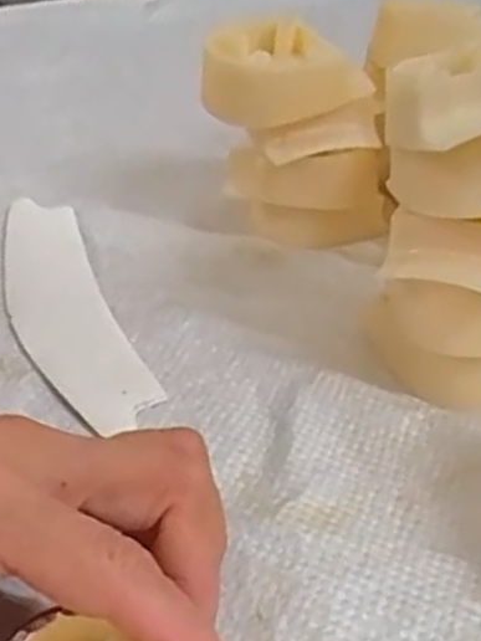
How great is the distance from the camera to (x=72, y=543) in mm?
173

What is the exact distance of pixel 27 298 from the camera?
12.81 inches

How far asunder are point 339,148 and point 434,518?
6.17 inches

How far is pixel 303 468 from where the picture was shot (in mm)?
252

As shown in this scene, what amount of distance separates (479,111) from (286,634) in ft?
0.485

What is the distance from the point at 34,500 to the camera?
17.9 cm

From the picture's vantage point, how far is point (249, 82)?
30.7 centimetres

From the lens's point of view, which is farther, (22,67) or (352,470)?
(22,67)

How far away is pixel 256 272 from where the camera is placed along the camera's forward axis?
0.338 meters

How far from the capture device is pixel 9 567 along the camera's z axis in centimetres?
17.4

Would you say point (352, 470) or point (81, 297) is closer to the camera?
point (352, 470)

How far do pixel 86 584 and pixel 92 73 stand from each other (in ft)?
1.298

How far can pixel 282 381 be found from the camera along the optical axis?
0.936 ft

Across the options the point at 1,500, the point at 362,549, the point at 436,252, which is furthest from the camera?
the point at 436,252

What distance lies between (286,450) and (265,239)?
0.125 meters

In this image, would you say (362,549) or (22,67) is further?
(22,67)

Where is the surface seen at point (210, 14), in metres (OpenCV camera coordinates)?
(-0.019, -0.205, 0.579)

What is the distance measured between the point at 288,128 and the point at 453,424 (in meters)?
0.133

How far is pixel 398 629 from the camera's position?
20.6 centimetres

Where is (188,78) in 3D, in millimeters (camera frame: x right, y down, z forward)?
(-29, -140, 501)

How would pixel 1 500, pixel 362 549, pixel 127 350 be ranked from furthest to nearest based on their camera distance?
pixel 127 350 > pixel 362 549 > pixel 1 500

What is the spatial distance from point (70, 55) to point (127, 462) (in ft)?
1.300

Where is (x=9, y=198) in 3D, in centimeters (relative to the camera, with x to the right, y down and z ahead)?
(-10.2, -5.3, 38.3)
